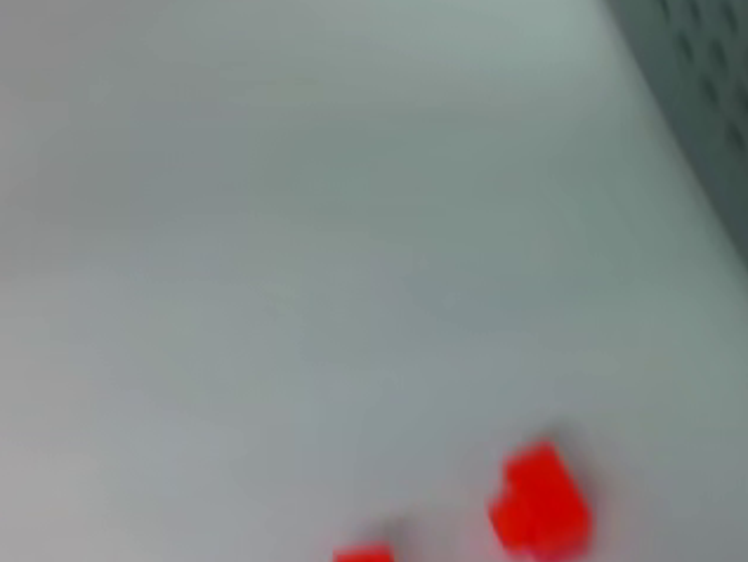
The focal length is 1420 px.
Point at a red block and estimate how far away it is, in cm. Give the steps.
Position in the image: (541, 501)
Edges: (494, 532), (582, 487)
Apparent size = √((582 − 494)² + (532 − 487)²) = 99 px
Actual size ≈ 1.7 cm
Distance from the camera = focal length × actual size ÷ apparent size = 1420 × 1.7 ÷ 99 = 24.4 cm
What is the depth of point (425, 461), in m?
0.26
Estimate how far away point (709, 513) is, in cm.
25.7
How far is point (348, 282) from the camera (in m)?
0.28
